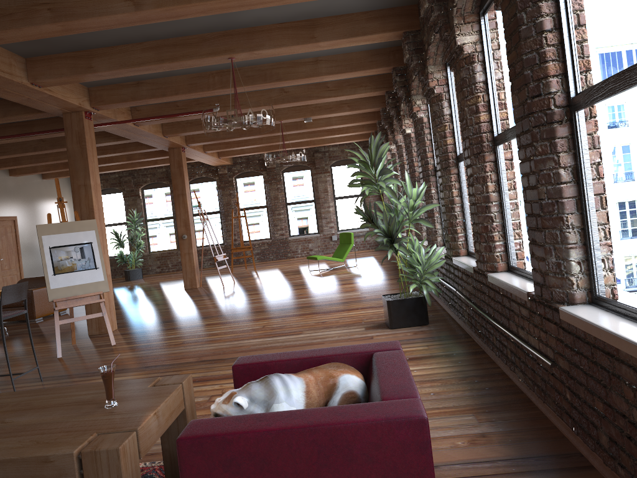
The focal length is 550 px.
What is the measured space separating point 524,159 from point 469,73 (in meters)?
1.45

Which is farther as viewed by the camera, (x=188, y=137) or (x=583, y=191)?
(x=188, y=137)

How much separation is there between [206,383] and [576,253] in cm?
314

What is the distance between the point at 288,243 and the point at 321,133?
15.1 feet

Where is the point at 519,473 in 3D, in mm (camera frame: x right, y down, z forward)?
(930, 1203, 2547)

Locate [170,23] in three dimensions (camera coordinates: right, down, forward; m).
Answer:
(-1.50, -1.92, 5.60)

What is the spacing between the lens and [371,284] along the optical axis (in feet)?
30.7

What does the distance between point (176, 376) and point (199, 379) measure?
2018 mm

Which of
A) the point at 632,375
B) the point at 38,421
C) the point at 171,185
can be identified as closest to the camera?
the point at 632,375

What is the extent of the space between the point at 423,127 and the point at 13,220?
1116 centimetres

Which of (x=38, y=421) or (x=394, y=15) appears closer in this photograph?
(x=38, y=421)

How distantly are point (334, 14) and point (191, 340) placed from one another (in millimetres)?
4023

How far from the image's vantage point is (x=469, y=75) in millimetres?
4328

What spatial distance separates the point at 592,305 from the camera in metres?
2.75

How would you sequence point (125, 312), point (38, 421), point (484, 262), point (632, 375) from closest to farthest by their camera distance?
1. point (632, 375)
2. point (38, 421)
3. point (484, 262)
4. point (125, 312)

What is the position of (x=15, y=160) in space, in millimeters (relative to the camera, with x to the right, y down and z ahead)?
(-6708, -1163, 12189)

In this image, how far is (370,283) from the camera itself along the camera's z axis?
31.3ft

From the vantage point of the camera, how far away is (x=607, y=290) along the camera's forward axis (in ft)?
8.64

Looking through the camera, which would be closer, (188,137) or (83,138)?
(83,138)

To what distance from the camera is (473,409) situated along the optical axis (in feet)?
11.1

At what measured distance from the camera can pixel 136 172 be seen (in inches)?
667

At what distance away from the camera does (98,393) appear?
107 inches

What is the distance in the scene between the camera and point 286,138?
1331 cm
